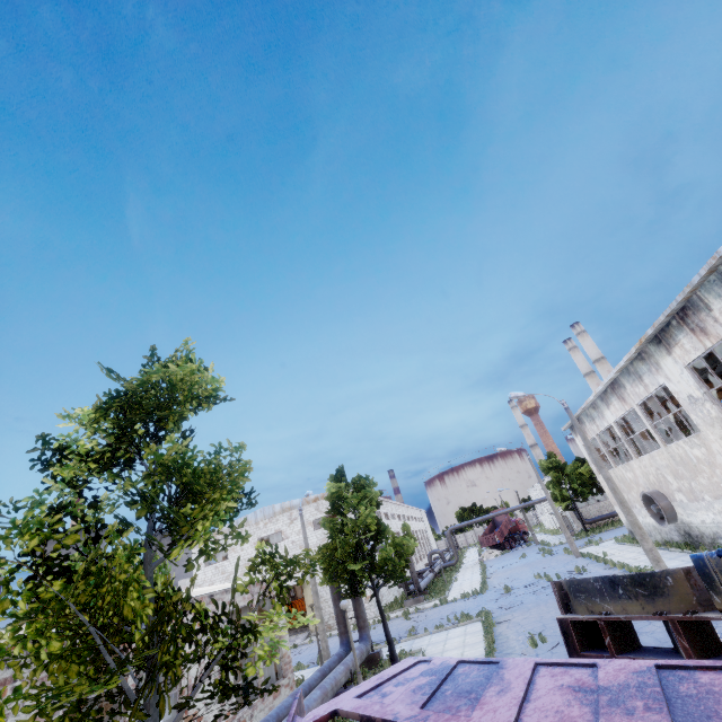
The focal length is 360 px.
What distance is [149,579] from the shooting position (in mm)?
6289

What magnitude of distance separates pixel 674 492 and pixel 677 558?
3523 millimetres

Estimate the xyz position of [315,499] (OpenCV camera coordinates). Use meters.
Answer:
(-4.76, 14.40, 37.62)

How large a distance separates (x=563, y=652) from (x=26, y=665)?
15223mm

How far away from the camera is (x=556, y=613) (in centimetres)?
1712

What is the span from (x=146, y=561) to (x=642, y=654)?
9.48 m

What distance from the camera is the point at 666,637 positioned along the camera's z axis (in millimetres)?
11219

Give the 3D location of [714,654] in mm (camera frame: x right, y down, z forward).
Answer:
(6112, 5078, 6238)

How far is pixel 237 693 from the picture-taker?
17.9ft

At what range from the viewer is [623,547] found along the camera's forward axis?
92.8 ft

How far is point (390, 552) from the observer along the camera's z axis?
17797 millimetres

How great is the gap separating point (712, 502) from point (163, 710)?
24029 millimetres

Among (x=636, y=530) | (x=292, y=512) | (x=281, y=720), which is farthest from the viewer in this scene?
(x=292, y=512)

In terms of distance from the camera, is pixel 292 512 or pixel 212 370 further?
pixel 292 512

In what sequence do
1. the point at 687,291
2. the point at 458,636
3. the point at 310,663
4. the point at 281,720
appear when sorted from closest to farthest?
the point at 281,720
the point at 687,291
the point at 458,636
the point at 310,663

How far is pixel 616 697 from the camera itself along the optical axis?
267 centimetres

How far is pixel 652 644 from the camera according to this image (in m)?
11.1

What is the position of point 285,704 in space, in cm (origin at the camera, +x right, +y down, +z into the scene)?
(-245, 1120, 1177)

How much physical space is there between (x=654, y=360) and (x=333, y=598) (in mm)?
20129

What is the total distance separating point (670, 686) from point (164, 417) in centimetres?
731

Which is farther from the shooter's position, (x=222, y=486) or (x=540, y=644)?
(x=540, y=644)

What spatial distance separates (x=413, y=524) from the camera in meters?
69.0

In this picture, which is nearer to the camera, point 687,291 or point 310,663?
point 687,291
